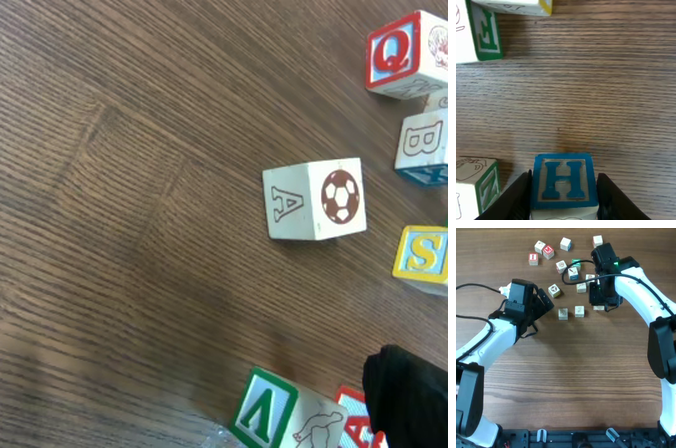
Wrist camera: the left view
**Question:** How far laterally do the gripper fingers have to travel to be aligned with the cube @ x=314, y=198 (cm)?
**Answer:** 5.1 cm right.

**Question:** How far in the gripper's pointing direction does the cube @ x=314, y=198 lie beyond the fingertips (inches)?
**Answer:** 2.8 in.

